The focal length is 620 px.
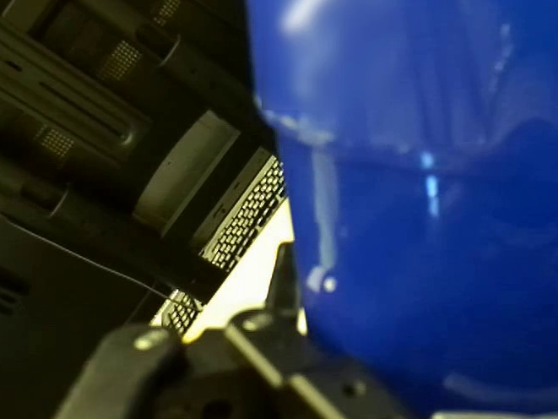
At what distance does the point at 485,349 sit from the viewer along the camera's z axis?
0.330 feet

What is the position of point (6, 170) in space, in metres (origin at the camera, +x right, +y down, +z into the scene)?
(-0.354, -0.052, 0.850)

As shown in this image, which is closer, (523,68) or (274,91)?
(523,68)

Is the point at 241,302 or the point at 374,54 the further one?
the point at 241,302

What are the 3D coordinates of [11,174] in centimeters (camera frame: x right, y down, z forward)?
(-35.0, -4.7, 85.5)

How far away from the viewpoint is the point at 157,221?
1.007 m

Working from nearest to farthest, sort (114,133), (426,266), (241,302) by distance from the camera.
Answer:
(426,266) < (241,302) < (114,133)

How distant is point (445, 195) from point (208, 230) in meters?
0.971

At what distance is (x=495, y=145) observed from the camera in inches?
3.13

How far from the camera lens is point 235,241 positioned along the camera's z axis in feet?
3.568

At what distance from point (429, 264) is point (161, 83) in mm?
859

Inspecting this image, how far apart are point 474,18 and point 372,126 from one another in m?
0.020

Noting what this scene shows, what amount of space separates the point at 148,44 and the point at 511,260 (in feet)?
2.745

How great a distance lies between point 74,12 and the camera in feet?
2.729

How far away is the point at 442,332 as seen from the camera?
0.101 meters

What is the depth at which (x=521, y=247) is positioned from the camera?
0.088 metres

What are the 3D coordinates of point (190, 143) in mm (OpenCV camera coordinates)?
(-136, -104, 984)

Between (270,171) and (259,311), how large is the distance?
961mm

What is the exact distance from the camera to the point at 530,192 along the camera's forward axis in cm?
8.3

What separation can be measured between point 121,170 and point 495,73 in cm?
90.6

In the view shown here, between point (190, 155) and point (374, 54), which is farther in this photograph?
point (190, 155)

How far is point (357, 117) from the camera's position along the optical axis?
0.282 feet

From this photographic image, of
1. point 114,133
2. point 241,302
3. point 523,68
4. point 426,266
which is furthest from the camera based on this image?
point 114,133
